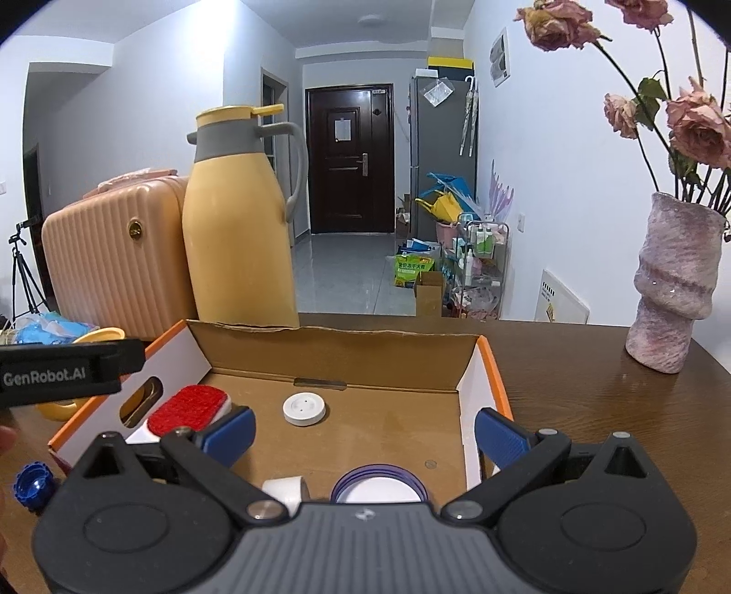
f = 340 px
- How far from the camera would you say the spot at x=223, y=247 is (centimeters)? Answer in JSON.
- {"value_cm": 36.3}
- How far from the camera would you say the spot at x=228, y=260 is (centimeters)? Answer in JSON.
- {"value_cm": 37.1}
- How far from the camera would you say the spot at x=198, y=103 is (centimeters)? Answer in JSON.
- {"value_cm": 200.3}
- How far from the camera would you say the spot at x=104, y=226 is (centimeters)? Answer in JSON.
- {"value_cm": 34.7}
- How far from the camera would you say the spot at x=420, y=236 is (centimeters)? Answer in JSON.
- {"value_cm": 288.2}
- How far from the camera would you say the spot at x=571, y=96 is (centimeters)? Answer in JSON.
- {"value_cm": 83.3}
